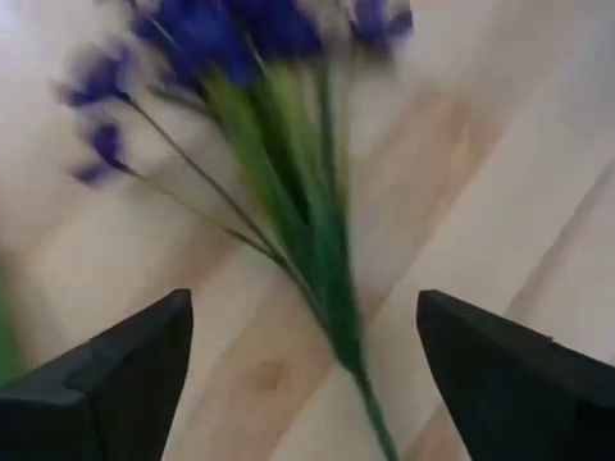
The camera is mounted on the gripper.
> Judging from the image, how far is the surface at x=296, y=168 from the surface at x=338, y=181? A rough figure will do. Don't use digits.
Two centimetres.
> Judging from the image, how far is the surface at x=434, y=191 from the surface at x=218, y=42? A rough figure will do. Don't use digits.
Eleven centimetres.
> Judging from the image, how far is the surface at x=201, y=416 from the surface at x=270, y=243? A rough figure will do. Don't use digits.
Eight centimetres.
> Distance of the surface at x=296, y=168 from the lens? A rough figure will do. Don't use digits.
Seventeen centimetres.
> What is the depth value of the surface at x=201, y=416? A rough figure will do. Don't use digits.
Seventeen centimetres.
